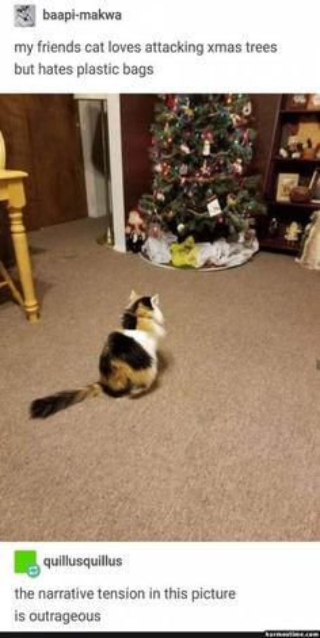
What size is the tree skirt along its longest edge? Use a full sentence. -> A ruler laid along the tree skirt would read about 1.00 m.
